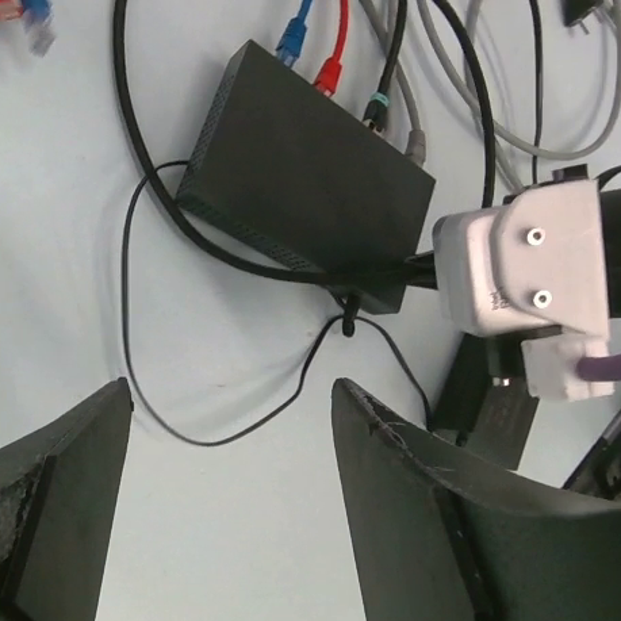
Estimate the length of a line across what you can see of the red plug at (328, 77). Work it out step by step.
Real size: about 2.4 cm
Endpoints: (322, 92), (338, 59)
Apparent size = sqrt((338 - 322)^2 + (92 - 59)^2) = 37 px
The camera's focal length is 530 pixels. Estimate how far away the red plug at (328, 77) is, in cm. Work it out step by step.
Distance from the camera = focal length * real size / apparent size = 530 * 2.4 / 37 = 34.4 cm
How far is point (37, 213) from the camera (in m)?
0.27
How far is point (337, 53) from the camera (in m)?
0.33
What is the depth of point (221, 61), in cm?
32.0
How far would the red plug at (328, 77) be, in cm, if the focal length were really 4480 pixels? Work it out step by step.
Distance from the camera = focal length * real size / apparent size = 4480 * 2.4 / 37 = 290.6 cm
